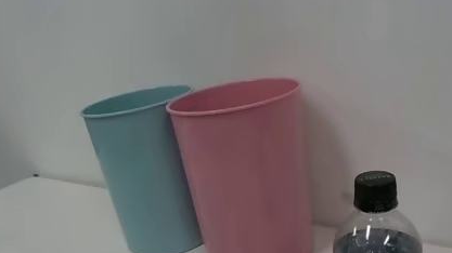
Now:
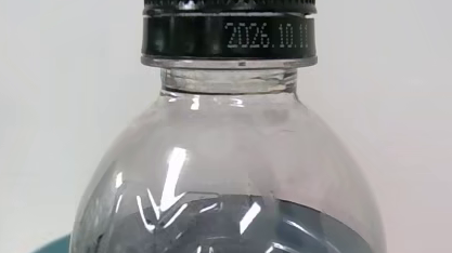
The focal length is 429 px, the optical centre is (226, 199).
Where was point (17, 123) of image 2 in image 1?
[64, 20]
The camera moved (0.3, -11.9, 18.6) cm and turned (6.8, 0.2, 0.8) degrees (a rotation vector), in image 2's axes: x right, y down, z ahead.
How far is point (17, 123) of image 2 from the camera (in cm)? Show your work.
Same point in image 1: (64, 20)
Lens distortion: small
Without the rotation = (64, 20) rotated by (-6.8, -0.2, -0.8) degrees = (67, 79)
Parallax in x = 67 − 17 = 50 px
Pixels from centre = 67 − 226 = -159 px
Depth = (focal length × move right − pixels from centre × move ahead) ÷ parallax = (429 × 0.3 − (-159) × 18.6) ÷ 50 = (128.7 − (-2957.4)) ÷ 50 = 3086.1 ÷ 50 = 61.7 cm
